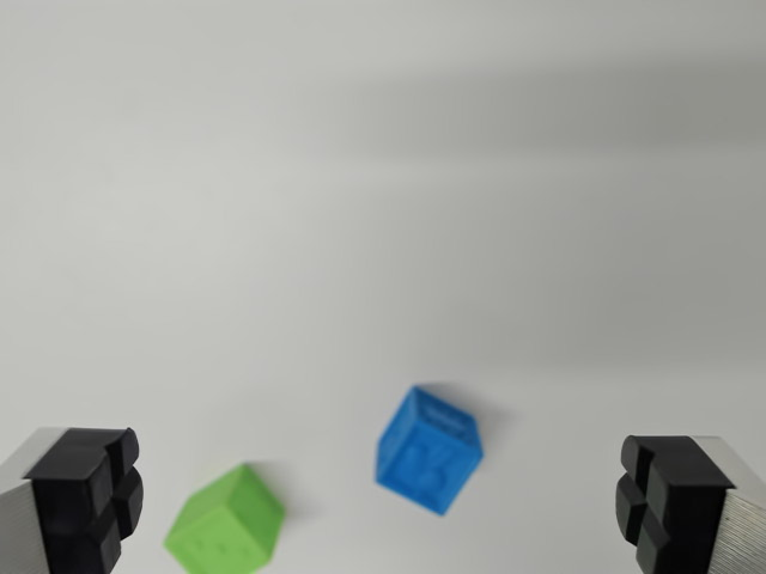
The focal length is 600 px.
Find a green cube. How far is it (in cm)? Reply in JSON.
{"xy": [224, 532], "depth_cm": 41.1}
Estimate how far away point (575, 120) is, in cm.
39.5
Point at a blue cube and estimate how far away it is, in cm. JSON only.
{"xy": [429, 447], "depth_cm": 40.0}
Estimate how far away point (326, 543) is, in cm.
47.5
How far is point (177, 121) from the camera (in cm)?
39.8
